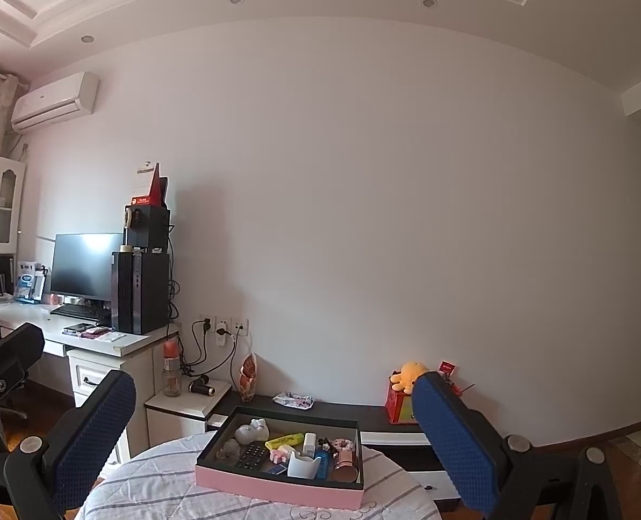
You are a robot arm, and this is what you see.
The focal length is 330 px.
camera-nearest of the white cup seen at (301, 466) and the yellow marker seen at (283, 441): white cup
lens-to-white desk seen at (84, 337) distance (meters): 1.1
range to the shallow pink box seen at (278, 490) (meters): 0.4
